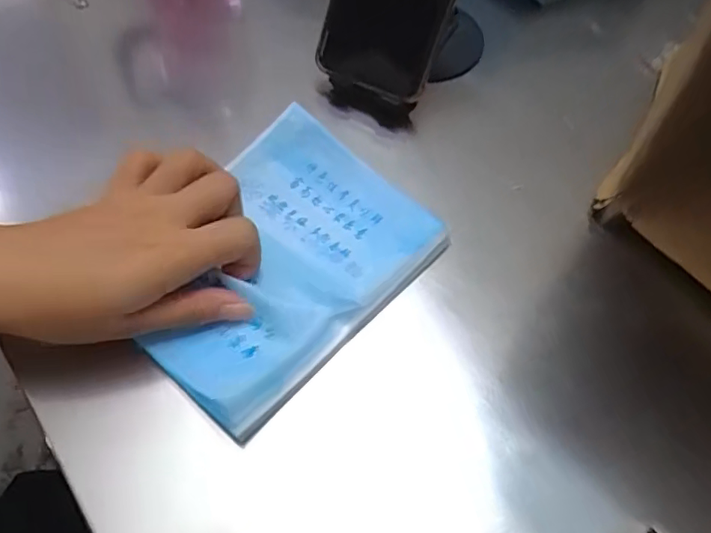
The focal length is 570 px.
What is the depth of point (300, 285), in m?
0.29
